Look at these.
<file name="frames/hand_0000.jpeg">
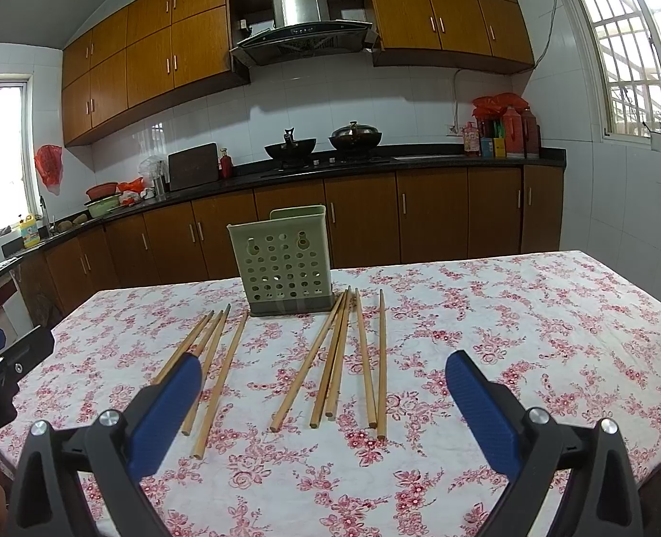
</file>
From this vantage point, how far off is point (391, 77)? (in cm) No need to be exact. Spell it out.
One hundred seventy-three centimetres

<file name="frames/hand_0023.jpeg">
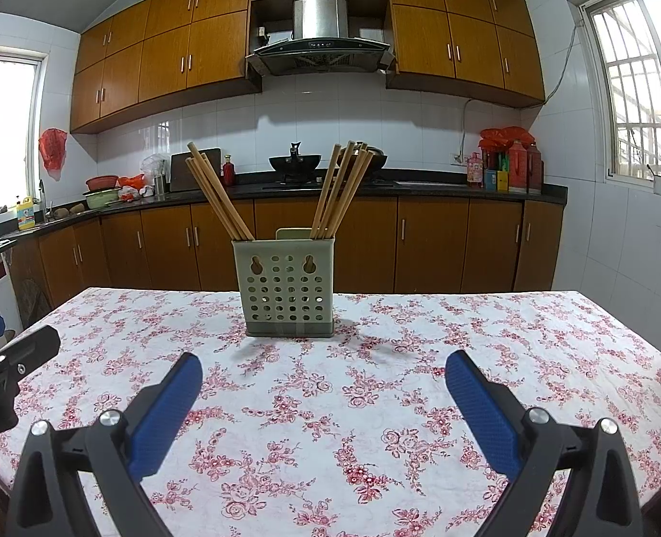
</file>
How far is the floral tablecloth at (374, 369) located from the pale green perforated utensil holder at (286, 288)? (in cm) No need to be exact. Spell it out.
Fifteen centimetres

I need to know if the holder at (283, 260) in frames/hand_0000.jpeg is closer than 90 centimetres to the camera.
Yes

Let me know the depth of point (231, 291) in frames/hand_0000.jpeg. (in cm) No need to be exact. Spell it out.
Fifty-two centimetres

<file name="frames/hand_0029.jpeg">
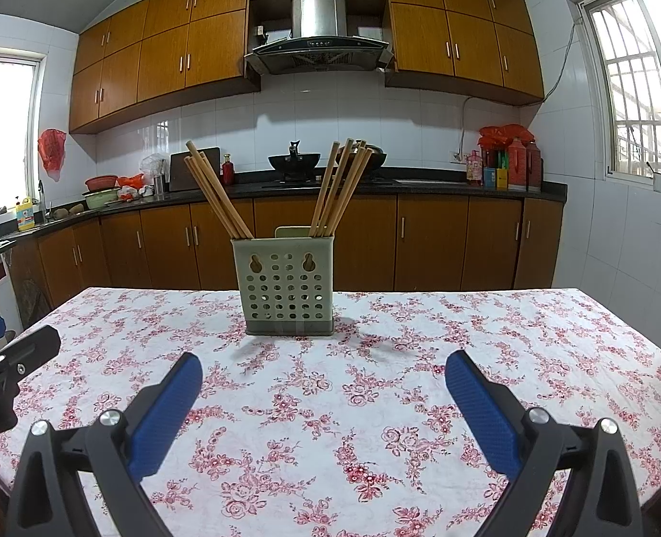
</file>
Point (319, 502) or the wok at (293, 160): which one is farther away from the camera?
The wok at (293, 160)

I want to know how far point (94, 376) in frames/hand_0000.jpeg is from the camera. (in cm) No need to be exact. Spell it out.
Thirty centimetres

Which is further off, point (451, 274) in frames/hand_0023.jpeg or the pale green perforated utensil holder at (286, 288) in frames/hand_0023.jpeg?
Point (451, 274) in frames/hand_0023.jpeg

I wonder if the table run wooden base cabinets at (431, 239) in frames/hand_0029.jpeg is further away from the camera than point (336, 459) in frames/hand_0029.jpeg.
Yes

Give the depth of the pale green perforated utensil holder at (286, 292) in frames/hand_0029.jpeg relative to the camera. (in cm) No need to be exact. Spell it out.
Thirty-nine centimetres

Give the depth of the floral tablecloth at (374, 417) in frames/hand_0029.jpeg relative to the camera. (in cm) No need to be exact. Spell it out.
Twenty-six centimetres

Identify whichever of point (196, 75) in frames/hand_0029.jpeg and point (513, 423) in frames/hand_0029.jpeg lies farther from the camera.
Point (196, 75) in frames/hand_0029.jpeg

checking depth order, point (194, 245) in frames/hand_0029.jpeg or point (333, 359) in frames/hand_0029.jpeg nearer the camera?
Point (333, 359) in frames/hand_0029.jpeg

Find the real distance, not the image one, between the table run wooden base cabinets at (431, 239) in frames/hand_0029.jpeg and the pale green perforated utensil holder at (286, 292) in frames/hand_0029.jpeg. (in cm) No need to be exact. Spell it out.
One hundred thirty-three centimetres

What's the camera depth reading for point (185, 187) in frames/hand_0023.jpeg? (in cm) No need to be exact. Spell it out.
One hundred ninety-four centimetres

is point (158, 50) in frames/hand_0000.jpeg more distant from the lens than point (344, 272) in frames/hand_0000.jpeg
Yes

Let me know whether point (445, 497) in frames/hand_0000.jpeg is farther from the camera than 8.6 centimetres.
Yes

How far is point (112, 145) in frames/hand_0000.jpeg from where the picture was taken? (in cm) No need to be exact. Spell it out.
One hundred eighty-eight centimetres

